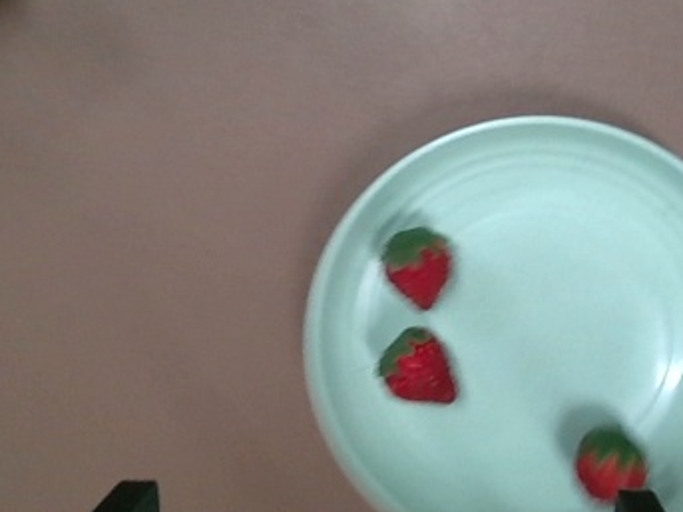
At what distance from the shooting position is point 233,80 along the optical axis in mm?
363

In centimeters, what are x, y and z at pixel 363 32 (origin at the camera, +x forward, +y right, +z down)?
(34.5, 1.0, -10.0)

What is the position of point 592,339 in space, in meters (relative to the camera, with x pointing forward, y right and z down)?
(0.338, 0.113, 0.038)

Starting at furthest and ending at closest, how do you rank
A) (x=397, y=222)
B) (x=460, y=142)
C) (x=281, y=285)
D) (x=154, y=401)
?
1. (x=154, y=401)
2. (x=281, y=285)
3. (x=397, y=222)
4. (x=460, y=142)

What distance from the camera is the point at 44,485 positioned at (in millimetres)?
419

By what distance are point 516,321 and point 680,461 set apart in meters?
0.095

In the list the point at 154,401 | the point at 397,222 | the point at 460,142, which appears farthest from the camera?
the point at 154,401

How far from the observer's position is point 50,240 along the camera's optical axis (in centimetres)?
39.7

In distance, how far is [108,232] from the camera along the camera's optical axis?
38.9 centimetres

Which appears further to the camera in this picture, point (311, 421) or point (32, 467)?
point (32, 467)

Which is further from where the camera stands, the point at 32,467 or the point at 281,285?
the point at 32,467

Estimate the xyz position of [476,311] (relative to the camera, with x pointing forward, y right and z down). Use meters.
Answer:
(0.349, 0.062, 0.025)

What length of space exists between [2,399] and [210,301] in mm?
125

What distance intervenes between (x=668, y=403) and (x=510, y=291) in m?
0.086

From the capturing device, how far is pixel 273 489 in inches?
15.33

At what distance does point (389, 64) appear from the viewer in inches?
13.56

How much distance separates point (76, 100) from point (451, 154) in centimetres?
18.3

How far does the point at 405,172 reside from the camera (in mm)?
326

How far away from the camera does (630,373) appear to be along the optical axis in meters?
0.336

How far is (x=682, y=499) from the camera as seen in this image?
32.1 cm

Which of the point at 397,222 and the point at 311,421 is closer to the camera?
the point at 397,222

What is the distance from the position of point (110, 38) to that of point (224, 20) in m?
0.056

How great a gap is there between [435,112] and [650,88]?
0.094 metres
